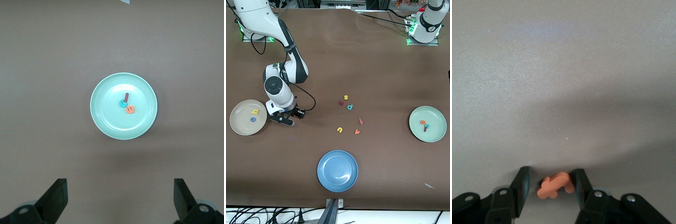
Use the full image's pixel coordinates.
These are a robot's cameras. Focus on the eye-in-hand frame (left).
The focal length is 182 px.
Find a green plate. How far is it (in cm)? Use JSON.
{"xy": [108, 116], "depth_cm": 55.0}
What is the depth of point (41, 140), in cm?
57.5
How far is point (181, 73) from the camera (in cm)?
53.8
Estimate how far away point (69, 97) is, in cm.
55.6
